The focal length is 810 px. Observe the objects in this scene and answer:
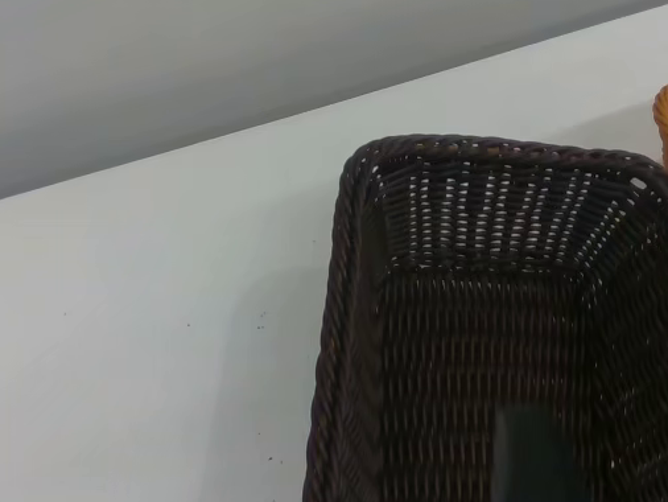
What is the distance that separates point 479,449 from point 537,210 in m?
0.156

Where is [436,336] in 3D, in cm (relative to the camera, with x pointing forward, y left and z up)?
(50.9, -6.5, -5.4)

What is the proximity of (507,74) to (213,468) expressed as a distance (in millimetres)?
401

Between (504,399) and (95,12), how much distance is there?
1.258ft

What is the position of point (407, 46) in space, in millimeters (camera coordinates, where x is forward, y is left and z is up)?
(704, -63, 176)

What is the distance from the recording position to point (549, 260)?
53.4cm

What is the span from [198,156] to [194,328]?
156 mm

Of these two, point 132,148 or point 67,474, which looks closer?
point 67,474

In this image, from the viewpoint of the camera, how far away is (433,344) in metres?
0.506

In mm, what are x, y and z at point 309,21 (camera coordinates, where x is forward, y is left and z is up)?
(650, 19, 181)

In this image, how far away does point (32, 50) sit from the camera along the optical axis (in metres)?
0.588

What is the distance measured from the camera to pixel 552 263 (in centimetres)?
53.5

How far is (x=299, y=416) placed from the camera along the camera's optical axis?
0.483 metres

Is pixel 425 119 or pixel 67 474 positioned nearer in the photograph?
pixel 67 474

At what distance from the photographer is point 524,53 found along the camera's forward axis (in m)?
0.686

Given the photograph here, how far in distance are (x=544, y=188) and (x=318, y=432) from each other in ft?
0.730

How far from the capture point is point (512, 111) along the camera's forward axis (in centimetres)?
64.4

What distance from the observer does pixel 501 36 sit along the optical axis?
0.733 meters

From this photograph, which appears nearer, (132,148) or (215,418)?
(215,418)

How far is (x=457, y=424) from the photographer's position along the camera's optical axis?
0.470m

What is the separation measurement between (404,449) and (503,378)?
0.077m
